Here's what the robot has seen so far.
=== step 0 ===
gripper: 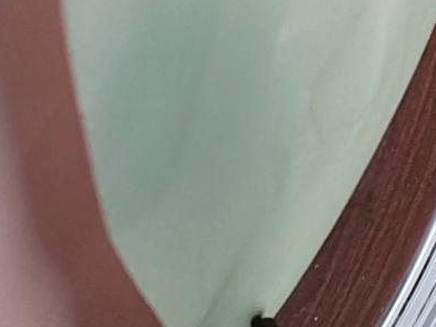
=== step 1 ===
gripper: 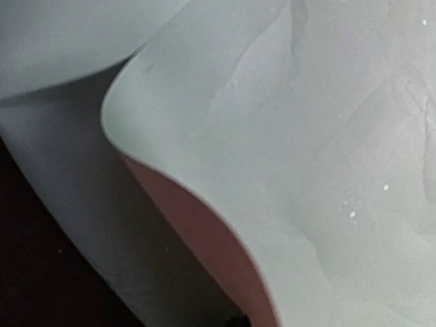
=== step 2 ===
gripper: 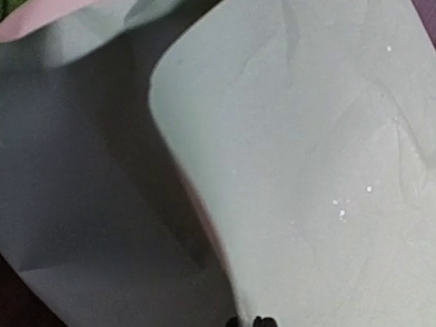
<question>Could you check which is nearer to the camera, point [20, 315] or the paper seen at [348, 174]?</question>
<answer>point [20, 315]</answer>
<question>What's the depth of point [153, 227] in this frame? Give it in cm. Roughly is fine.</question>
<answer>13 centimeters</answer>
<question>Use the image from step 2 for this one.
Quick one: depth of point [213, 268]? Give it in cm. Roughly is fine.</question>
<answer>13 centimeters</answer>
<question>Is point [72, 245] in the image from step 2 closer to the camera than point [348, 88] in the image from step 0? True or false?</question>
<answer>false</answer>
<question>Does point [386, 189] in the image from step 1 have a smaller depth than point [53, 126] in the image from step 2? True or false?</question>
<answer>false</answer>
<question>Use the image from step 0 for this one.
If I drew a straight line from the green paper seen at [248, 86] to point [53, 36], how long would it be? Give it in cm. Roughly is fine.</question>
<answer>4 centimeters</answer>
